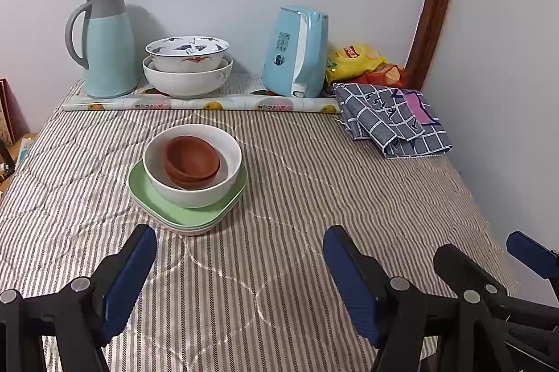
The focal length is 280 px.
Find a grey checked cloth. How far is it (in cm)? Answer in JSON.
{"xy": [396, 118], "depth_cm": 52.9}
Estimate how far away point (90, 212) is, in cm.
33.7
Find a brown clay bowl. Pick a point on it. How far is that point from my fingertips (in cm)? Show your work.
Where the fingertips would meet: at (239, 229), depth ≈ 13.1 cm
Brown clay bowl: at (191, 162), depth ≈ 35.5 cm
Ahead = object depth - fingertip depth = 35.5 - 13.1 = 22.4 cm
Right of the fingertips ≈ -6.4 cm
Down from the fingertips ≈ -2.9 cm
Straight-line distance = √(ahead² + right² + down²) = √(22.4² + (-6.4)² + (-2.9)²) = 23.5 cm
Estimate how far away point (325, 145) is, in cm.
49.5
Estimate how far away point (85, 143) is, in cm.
43.9
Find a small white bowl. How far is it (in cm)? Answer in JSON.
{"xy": [186, 60], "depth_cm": 48.8}
